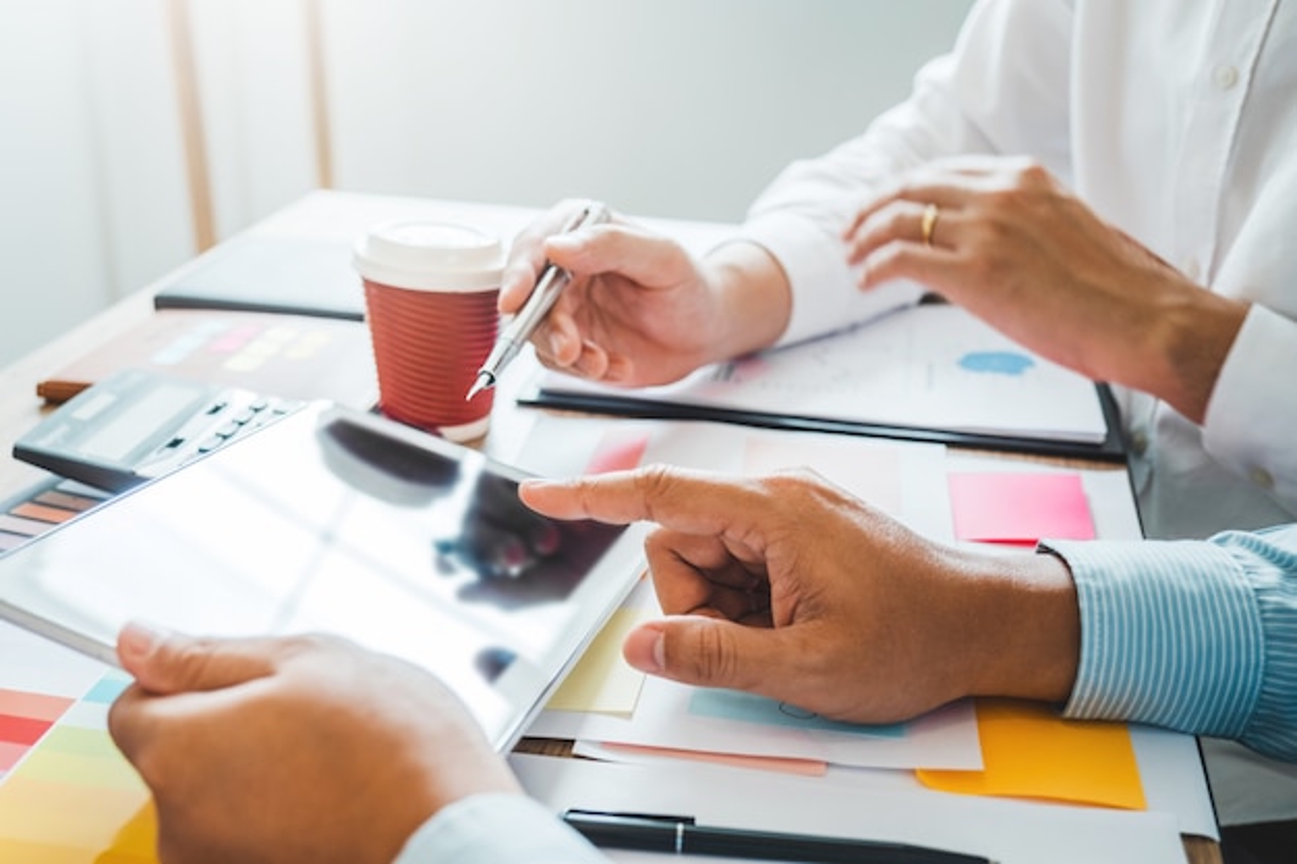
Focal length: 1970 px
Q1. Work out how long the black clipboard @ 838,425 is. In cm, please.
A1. 30.6

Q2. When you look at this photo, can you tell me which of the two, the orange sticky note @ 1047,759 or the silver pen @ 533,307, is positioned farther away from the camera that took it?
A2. silver pen

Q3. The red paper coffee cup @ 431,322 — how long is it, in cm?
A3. 10.2

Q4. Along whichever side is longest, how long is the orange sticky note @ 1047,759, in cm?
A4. 8.3

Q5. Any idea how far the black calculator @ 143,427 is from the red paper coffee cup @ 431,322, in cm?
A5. 14.0

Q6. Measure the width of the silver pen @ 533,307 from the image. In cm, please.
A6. 1.2

